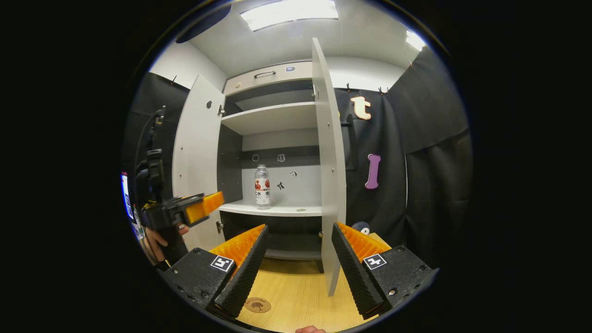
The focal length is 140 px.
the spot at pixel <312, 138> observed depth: 77.6 cm.
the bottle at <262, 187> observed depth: 61.8 cm.
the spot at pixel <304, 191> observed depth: 78.6 cm.
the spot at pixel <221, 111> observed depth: 58.8 cm.
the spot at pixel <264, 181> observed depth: 62.3 cm.
